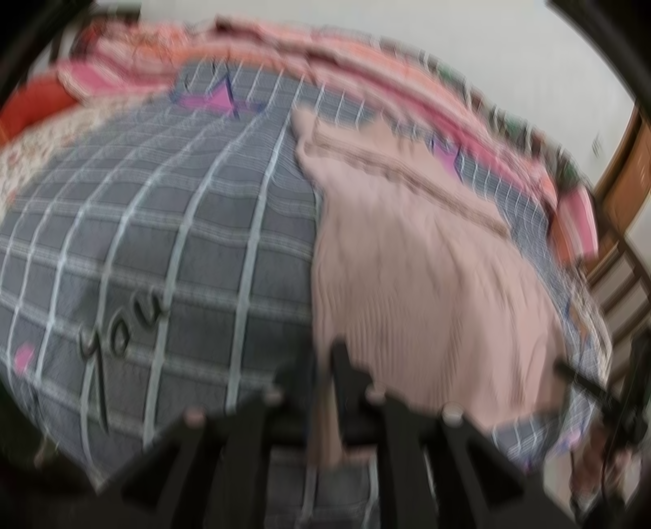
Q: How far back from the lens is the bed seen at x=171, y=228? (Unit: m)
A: The z-distance from the camera to the bed seen at x=171, y=228 is 0.124 m.
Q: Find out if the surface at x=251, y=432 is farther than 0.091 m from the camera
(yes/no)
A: no
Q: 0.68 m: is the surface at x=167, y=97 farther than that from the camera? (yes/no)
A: no
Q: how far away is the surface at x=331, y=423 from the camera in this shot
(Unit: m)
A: The range from the camera to the surface at x=331, y=423 is 0.100 m.
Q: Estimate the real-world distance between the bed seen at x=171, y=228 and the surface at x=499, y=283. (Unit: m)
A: The surface at x=499, y=283 lies at a distance from the bed seen at x=171, y=228 of about 0.266 m.
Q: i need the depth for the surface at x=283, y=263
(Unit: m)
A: The distance between the camera and the surface at x=283, y=263 comes out to 0.139 m.
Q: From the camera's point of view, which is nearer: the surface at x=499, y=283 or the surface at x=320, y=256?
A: The surface at x=499, y=283 and the surface at x=320, y=256 differ in depth, and the closer of them is the surface at x=320, y=256.
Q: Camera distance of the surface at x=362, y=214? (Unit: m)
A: The range from the camera to the surface at x=362, y=214 is 0.177 m.
